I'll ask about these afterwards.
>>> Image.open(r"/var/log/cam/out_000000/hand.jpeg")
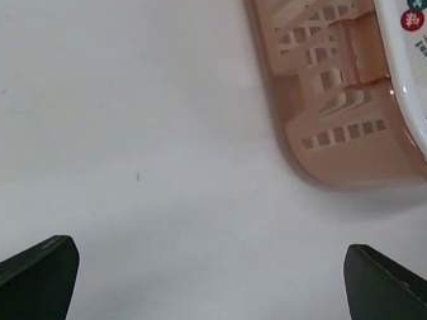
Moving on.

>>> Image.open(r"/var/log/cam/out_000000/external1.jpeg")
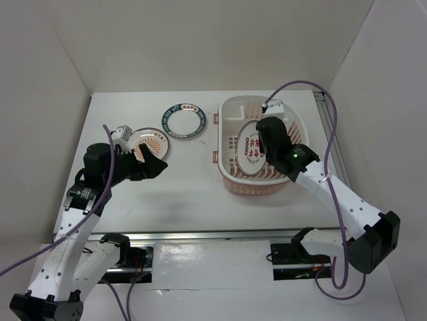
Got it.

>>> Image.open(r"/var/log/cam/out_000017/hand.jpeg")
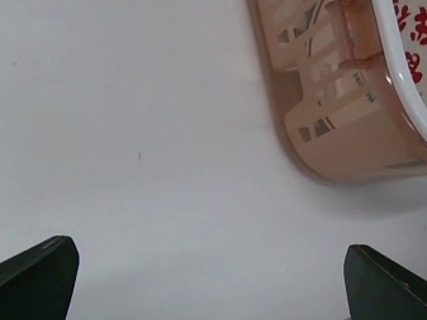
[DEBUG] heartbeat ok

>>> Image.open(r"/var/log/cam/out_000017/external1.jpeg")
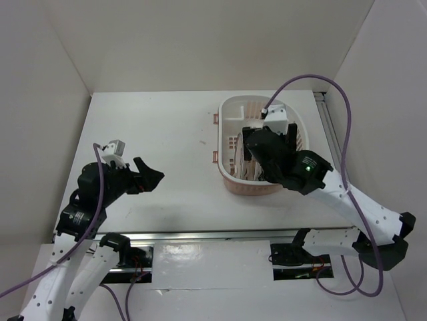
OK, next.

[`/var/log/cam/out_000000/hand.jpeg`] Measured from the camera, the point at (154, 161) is 393 mm away.
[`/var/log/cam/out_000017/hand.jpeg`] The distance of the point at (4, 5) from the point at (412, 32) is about 315 mm.
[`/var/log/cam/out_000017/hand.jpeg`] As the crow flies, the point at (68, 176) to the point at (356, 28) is 225 mm.
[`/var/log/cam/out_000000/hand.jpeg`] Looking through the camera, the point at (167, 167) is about 398 mm away.
